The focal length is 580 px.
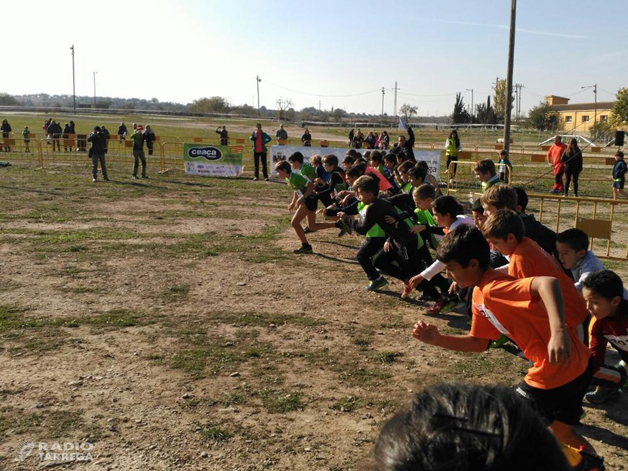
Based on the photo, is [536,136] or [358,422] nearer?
[358,422]

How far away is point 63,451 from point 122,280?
484cm

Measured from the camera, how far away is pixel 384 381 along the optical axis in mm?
5598

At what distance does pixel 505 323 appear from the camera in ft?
11.5

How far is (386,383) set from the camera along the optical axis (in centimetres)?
555

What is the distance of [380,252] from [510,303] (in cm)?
508

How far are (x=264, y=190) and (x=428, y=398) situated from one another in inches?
750

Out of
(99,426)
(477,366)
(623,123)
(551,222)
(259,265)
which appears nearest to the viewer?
(99,426)

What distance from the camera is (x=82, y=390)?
17.3 ft

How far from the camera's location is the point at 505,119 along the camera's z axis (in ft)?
74.9

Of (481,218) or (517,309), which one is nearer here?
(517,309)

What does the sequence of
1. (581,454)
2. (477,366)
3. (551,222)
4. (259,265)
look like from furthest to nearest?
1. (551,222)
2. (259,265)
3. (477,366)
4. (581,454)

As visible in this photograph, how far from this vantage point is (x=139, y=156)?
882 inches

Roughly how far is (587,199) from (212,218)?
27.9 ft

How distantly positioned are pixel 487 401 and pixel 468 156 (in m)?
29.3

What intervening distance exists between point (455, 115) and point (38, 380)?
7899cm

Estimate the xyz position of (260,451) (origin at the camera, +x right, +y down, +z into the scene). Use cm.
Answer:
(-40, 162, 436)

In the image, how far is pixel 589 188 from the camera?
22.1 metres

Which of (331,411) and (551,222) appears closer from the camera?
(331,411)

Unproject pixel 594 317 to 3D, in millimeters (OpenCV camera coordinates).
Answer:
(2525, 739, 5242)

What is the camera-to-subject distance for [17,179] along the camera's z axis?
2095 centimetres

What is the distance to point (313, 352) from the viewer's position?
6.27 meters

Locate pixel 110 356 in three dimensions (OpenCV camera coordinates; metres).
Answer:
(-2.11, 1.26, 6.03)
